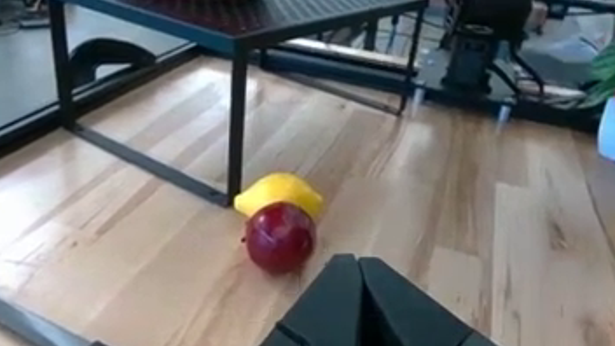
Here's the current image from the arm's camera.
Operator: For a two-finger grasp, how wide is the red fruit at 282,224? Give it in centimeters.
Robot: The red fruit at 282,224: about 4.5 centimeters.
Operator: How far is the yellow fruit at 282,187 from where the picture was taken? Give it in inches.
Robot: It's 16.4 inches away.
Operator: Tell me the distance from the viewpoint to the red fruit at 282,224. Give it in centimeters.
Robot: About 37.0 centimeters.
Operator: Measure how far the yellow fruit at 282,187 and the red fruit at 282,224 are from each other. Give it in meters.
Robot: I get 0.053 meters.
